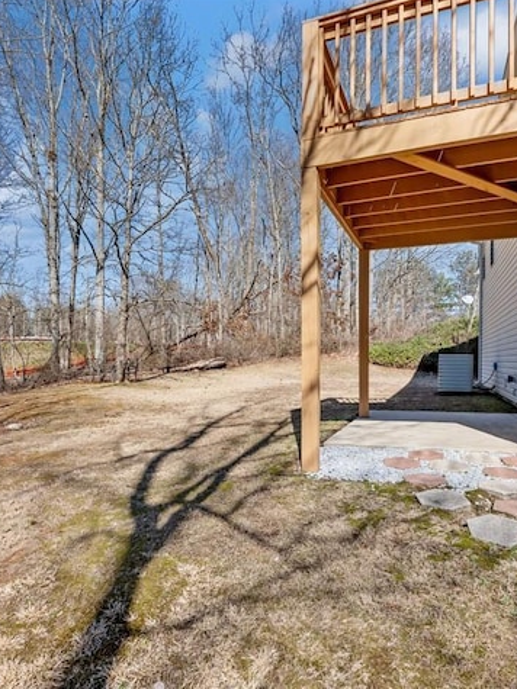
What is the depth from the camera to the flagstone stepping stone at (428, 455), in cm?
352.9
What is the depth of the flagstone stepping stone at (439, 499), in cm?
262.1
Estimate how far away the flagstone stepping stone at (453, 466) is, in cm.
324.2
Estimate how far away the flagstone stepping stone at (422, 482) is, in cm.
295.0
